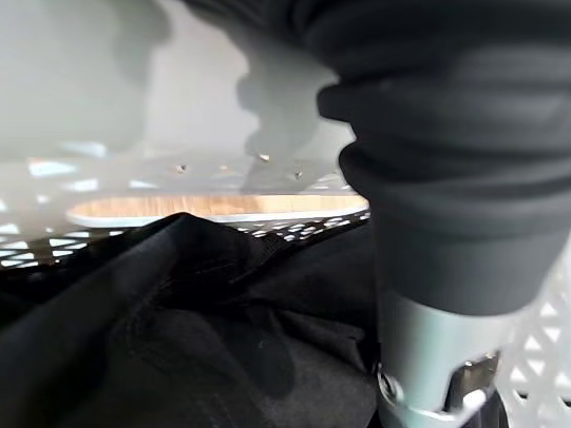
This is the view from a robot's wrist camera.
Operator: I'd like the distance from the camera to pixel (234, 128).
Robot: Around 87 mm
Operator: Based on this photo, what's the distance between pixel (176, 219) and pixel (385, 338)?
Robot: Around 85 mm
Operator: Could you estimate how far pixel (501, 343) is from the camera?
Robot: Around 62 mm
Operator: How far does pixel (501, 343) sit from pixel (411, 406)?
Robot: Around 26 mm
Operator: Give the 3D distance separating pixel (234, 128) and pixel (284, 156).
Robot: Around 20 mm
